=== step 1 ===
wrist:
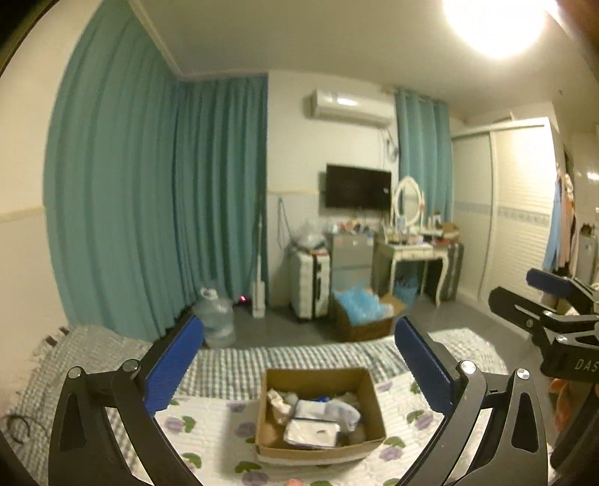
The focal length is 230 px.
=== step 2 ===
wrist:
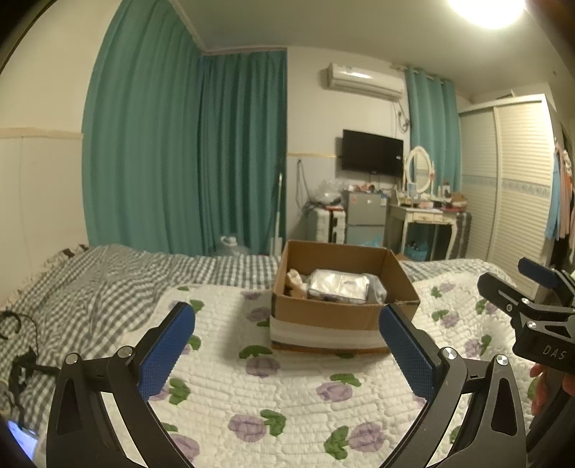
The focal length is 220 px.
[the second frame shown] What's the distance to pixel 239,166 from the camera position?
Approximately 2.139 metres.
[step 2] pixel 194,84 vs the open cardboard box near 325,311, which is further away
Pixel 194,84.
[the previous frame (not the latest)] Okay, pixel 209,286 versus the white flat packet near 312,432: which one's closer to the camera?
The white flat packet near 312,432.
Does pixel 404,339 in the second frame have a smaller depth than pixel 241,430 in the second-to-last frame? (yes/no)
Yes.
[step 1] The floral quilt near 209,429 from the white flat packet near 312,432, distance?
Approximately 0.235 metres.
